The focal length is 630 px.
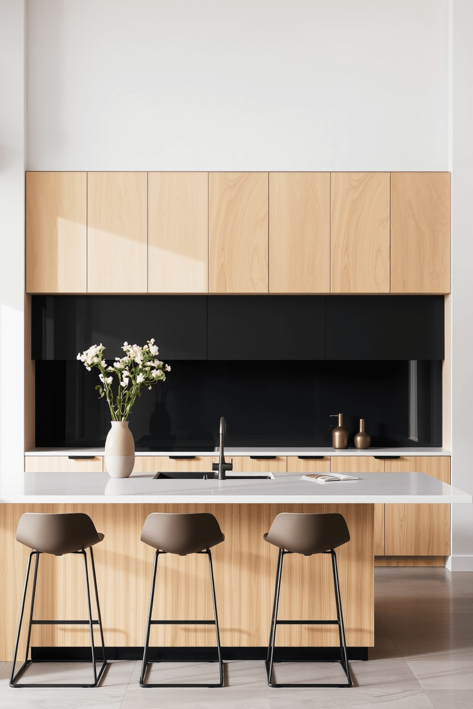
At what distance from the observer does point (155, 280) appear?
484cm

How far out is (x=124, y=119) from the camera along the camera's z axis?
493 cm

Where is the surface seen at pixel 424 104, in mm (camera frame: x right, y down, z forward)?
(1466, -1953, 4941)

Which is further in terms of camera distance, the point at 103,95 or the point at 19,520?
the point at 103,95

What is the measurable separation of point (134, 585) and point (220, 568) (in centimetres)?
44

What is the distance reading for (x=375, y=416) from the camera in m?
5.36

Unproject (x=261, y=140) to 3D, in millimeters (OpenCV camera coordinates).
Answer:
(191, -1661, 4922)

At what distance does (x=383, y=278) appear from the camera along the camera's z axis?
482 centimetres

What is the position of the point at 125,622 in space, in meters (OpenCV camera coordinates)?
(-0.55, 1.34, 3.16)

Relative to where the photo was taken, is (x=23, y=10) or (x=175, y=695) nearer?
(x=175, y=695)

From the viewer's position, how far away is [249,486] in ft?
10.2

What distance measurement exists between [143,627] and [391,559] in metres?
2.36

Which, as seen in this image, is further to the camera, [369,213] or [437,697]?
[369,213]

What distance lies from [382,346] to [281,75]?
226cm

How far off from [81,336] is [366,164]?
101 inches

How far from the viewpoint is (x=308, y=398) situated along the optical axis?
17.7 feet

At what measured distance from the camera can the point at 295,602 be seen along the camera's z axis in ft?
10.4

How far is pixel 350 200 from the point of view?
485cm

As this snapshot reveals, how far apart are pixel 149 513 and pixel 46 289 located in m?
2.38

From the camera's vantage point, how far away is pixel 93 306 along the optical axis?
4926 mm

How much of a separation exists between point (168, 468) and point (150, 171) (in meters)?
2.28
